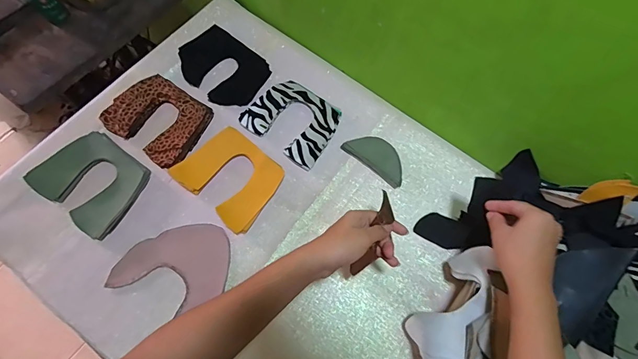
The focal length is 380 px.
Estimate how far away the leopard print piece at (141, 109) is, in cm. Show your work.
Opposite edges: (121, 93), (195, 145)
Actual span ≈ 15.5 cm
Span in pixels = √((195 - 121)² + (145 - 93)²) = 90 px
Depth = focal length · actual span / span in pixels = 380 · 15.5 / 90 = 65.4 cm
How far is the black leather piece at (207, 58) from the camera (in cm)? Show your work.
Opposite edges: (183, 44), (254, 97)
Actual span ≈ 16.2 cm
Span in pixels = √((254 - 183)² + (97 - 44)²) = 89 px
Depth = focal length · actual span / span in pixels = 380 · 16.2 / 89 = 69.2 cm
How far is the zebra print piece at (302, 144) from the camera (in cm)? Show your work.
Opposite edges: (250, 103), (321, 154)
Actual span ≈ 15.3 cm
Span in pixels = √((321 - 250)² + (154 - 103)²) = 87 px
Depth = focal length · actual span / span in pixels = 380 · 15.3 / 87 = 66.8 cm
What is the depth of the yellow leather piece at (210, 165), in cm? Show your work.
Opposite edges: (175, 165), (247, 230)
Actual span ≈ 15.7 cm
Span in pixels = √((247 - 175)² + (230 - 165)²) = 97 px
Depth = focal length · actual span / span in pixels = 380 · 15.7 / 97 = 61.5 cm
